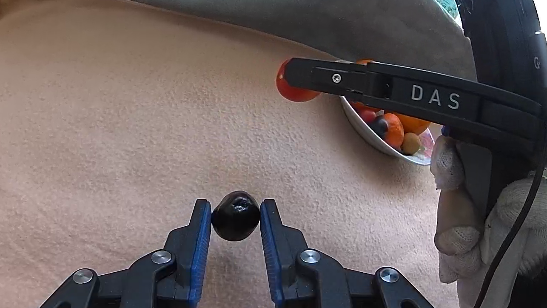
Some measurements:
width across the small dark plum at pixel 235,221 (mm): 20
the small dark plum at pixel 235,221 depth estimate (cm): 11.1
